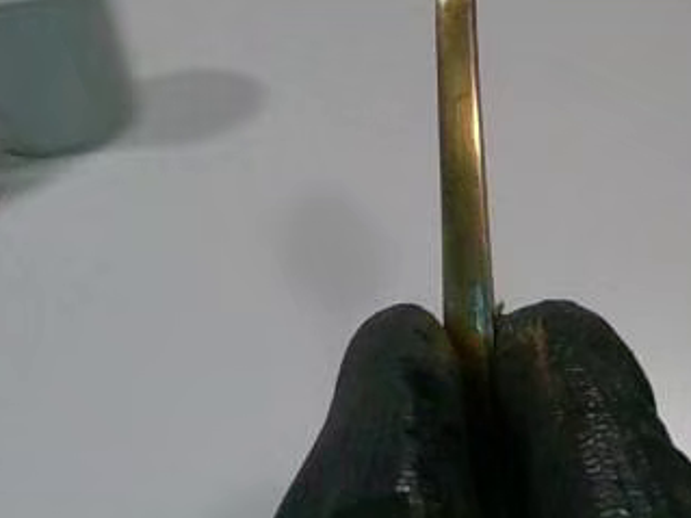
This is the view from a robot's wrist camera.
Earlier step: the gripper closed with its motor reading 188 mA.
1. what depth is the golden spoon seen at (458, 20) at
12.1 centimeters
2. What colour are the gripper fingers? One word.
Black
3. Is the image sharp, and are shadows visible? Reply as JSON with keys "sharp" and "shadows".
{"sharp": false, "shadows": true}
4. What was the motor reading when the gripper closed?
188 mA
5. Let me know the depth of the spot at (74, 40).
41.4 centimeters
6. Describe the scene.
Two dark gripper fingers pinch a narrow, shiny gold-coloured metal strip that looks like a utensil handle. Behind it is a plain pale surface, with part of a grey-green, cup-like object at the upper left casting a shadow.
